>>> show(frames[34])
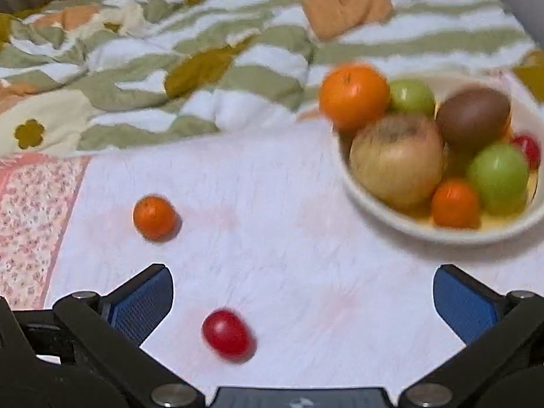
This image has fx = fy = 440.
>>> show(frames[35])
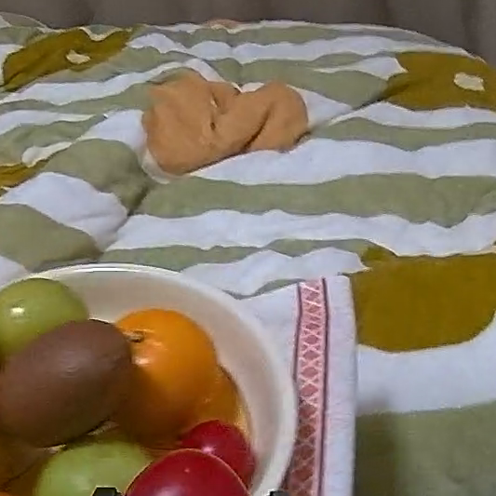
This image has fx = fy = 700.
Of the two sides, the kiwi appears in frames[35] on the left.
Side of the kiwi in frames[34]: right.
